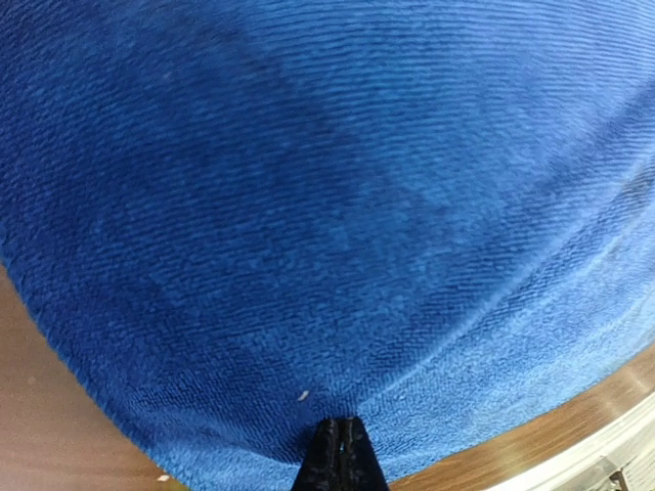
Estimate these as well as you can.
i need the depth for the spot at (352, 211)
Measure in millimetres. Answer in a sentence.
That's 63 mm.
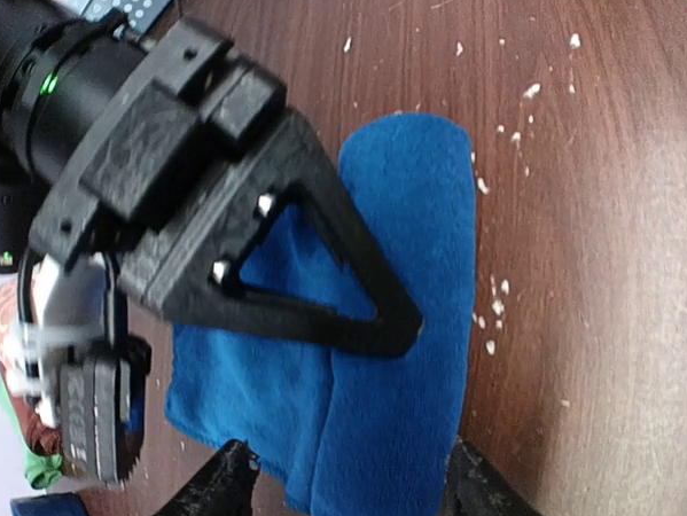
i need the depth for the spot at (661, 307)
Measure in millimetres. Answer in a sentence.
That's 102 mm.
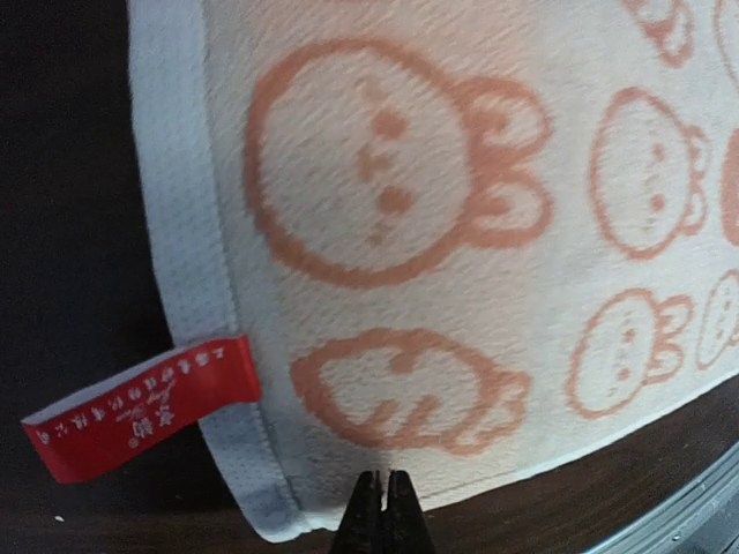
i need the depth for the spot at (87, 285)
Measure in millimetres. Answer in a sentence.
That's 65 mm.
